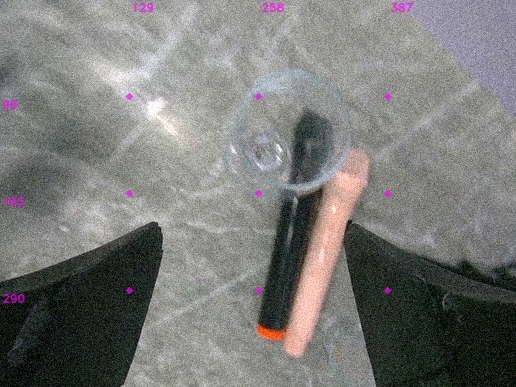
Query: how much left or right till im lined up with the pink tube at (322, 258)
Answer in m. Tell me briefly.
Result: 0.068m to the right to line up with the pink tube at (322, 258).
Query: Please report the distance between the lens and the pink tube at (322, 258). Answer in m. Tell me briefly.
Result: Roughly 0.339m.
